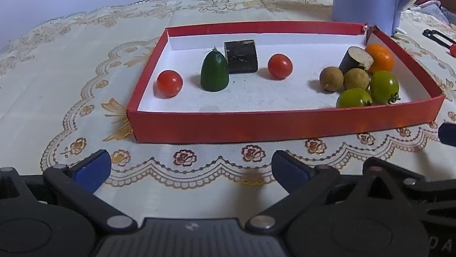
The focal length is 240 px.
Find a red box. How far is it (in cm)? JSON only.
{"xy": [280, 100], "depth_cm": 22.6}
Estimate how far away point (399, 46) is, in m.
0.234
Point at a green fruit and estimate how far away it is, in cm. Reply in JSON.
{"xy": [215, 72], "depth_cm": 24.0}
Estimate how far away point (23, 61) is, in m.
0.405
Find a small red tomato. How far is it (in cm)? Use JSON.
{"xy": [279, 65], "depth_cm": 24.6}
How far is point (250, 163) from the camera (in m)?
0.172
